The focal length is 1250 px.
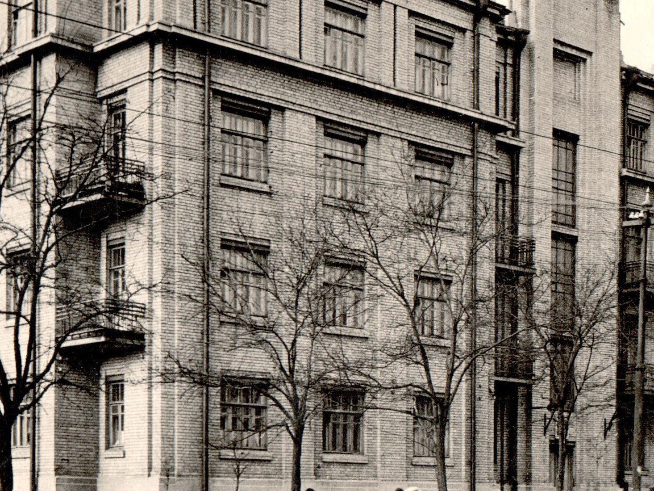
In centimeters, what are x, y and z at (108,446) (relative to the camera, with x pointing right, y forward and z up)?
(-547, 3119, -503)

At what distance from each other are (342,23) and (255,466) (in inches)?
487

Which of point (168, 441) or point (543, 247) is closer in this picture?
point (168, 441)

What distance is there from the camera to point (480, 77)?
125ft

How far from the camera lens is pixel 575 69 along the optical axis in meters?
42.3

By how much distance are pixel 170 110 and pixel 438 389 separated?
11.6 metres

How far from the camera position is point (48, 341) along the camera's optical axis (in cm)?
3163

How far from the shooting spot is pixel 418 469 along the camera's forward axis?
35788mm

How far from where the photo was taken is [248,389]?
31888 millimetres

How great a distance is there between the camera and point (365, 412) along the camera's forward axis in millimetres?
34309

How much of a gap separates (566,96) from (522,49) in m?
2.61

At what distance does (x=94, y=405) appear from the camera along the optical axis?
103ft

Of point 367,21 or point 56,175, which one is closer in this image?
point 56,175

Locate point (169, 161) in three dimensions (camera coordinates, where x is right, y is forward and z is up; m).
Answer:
(-3.79, 30.05, 2.01)

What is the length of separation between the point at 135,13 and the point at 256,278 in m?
7.25

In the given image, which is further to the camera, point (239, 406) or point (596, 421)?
point (596, 421)

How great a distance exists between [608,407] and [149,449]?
1687 centimetres

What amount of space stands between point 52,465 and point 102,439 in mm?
1490

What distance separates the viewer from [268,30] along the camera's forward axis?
32.7 m

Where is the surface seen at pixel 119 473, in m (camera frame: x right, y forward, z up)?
(-5.06, 30.50, -5.57)

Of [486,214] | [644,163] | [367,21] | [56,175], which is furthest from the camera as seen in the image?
[644,163]

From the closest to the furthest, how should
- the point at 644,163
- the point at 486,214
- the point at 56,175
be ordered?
the point at 56,175 → the point at 486,214 → the point at 644,163

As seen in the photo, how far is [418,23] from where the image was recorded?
1440 inches
